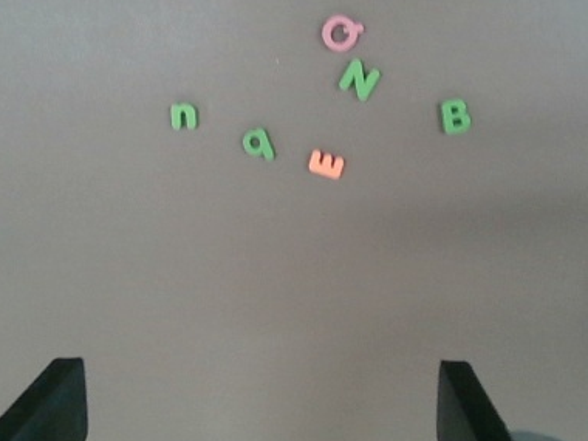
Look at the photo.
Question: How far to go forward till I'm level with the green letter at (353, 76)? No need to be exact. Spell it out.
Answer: Seventeen inches.

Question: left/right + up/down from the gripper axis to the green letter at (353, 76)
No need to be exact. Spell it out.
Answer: Right by two inches and up by four inches.

